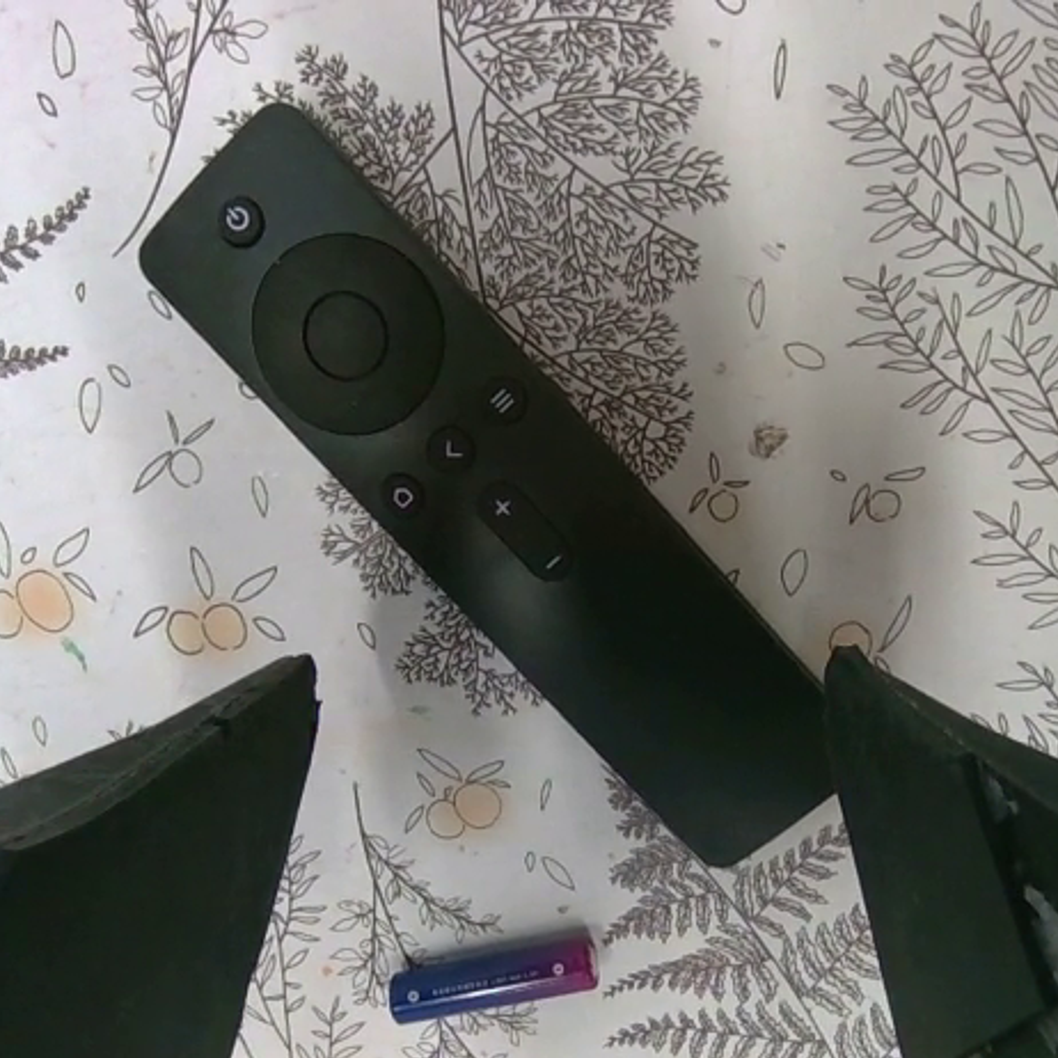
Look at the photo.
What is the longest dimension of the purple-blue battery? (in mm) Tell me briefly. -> around 43 mm
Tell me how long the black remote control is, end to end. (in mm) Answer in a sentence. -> It's about 150 mm long.
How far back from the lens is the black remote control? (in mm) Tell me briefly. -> Close to 145 mm.
